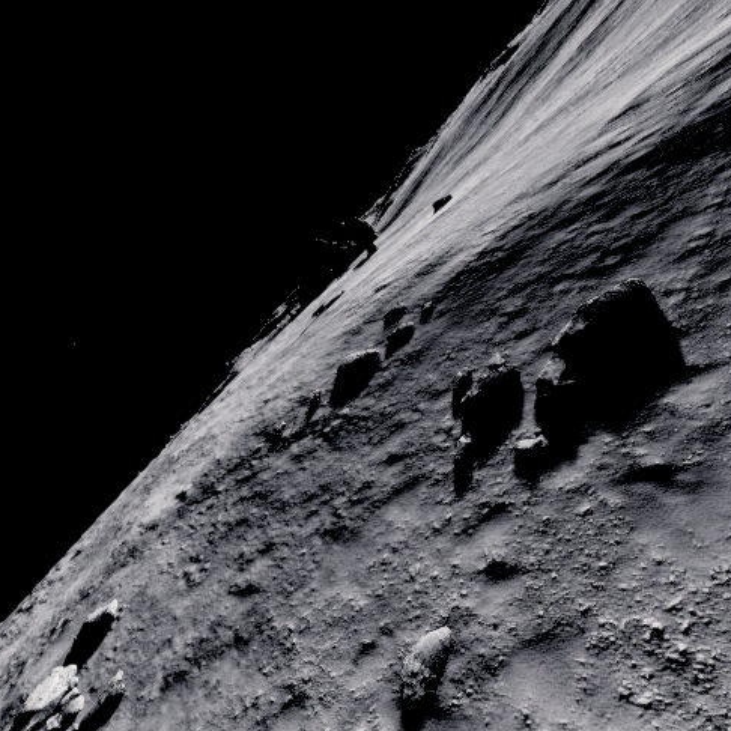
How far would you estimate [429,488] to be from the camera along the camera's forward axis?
940 cm

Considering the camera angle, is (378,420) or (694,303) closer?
(694,303)

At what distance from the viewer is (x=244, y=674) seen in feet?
28.9

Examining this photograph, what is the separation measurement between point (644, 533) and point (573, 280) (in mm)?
6918

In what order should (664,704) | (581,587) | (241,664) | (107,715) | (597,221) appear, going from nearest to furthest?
1. (664,704)
2. (581,587)
3. (241,664)
4. (107,715)
5. (597,221)

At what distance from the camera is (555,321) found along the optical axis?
1071cm

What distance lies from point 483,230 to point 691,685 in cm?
1604

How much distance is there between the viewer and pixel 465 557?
761 centimetres

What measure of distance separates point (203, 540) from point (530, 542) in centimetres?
1023

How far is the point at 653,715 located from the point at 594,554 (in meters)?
1.79

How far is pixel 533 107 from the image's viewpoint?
47472mm

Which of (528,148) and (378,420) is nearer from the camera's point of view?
(378,420)

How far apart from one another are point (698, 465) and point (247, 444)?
15.3m

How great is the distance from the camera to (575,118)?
23379 mm

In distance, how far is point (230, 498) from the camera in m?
15.3

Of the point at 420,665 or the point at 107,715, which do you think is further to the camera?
the point at 107,715

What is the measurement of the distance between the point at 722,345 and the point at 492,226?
39.1 ft

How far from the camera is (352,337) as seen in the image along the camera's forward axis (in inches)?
766

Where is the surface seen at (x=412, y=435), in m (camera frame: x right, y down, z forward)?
(1.09, 1.57, 11.17)

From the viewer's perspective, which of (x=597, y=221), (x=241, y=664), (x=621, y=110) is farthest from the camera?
(x=621, y=110)

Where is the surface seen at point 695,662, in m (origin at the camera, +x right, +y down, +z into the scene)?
(3.20, 2.86, 4.83)

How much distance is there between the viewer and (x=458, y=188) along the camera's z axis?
4424cm

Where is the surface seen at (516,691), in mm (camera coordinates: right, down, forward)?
(1722, 3687, 5715)
